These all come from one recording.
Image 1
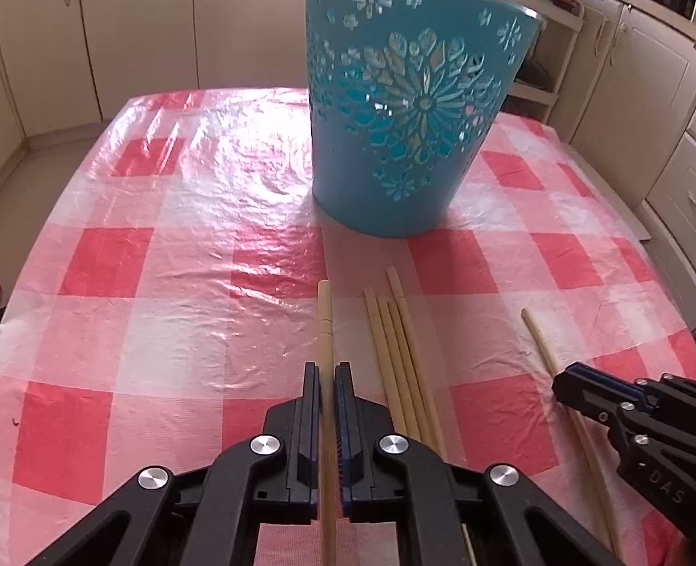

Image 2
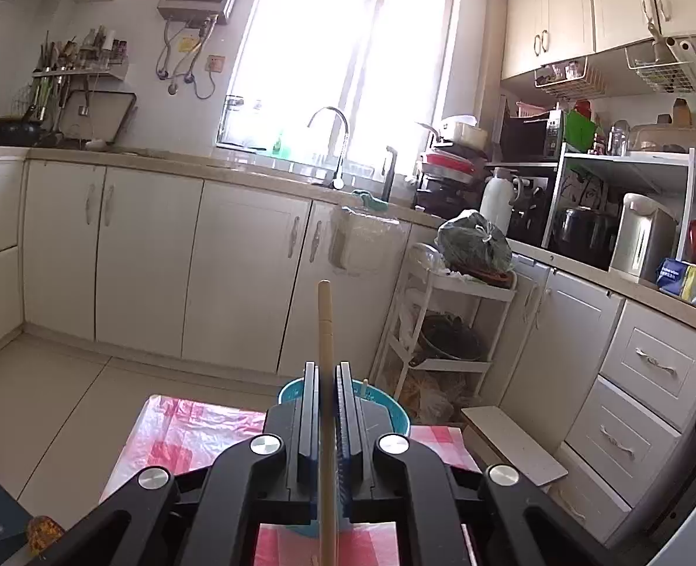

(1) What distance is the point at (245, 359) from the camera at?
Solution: 1289mm
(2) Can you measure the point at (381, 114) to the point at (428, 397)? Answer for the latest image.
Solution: 1388mm
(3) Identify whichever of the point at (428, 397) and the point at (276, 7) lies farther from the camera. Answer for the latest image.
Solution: the point at (276, 7)
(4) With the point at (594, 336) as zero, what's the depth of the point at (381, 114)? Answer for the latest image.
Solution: 900mm
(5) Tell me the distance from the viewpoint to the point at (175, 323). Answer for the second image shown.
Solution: 1190mm
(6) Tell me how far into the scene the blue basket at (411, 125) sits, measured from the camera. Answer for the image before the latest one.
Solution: 161mm
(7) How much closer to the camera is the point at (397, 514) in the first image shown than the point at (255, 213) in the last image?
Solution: 1089mm
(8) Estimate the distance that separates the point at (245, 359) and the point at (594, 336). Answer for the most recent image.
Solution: 1182mm
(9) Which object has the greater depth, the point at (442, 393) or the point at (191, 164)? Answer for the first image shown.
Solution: the point at (191, 164)
